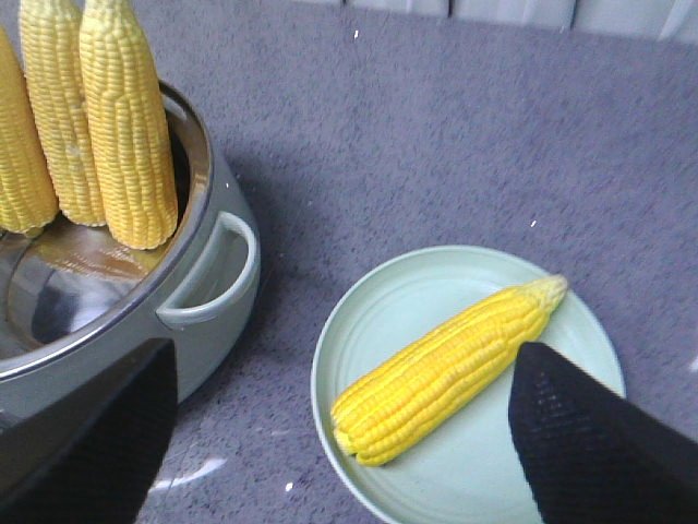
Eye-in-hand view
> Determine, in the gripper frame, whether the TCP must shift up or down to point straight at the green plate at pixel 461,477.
Down.
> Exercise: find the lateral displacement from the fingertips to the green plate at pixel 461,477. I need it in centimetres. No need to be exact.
7 cm right.
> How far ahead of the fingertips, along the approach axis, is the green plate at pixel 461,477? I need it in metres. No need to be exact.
0.16 m.
